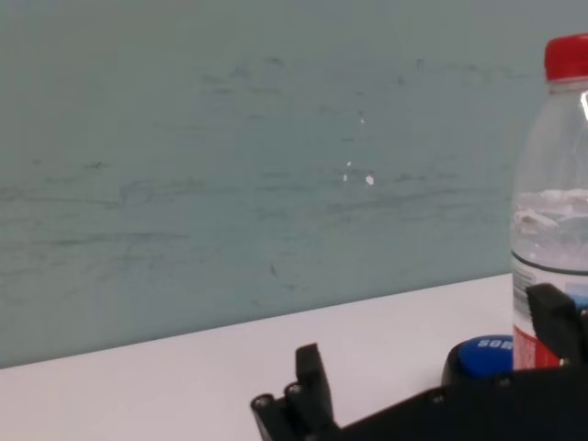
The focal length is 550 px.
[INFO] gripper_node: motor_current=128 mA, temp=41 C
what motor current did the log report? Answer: 128 mA
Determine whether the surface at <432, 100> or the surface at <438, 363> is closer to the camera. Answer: the surface at <438, 363>
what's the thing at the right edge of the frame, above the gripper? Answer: It's a clear plastic bottle with a red cap and a label around it.
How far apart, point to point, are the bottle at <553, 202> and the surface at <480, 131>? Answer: roughly 13.5 in
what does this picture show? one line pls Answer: A wrist-camera view of a white table with a red-capped clear bottle and a round blue-topped item by a black gripper, in front of a scuffed grey-green wall or panel.
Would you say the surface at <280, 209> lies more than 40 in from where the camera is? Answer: no
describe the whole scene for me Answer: A black gripper reaches in from the bottom over a white tabletop. On the right there's a clear plastic bottle with a red cap, and next to it a round dark object with a blue top, partly hidden by the gripper. Behind the table is a grey-green surface with dark scuffs and a few white specks.
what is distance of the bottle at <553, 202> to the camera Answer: roughly 9.7 in
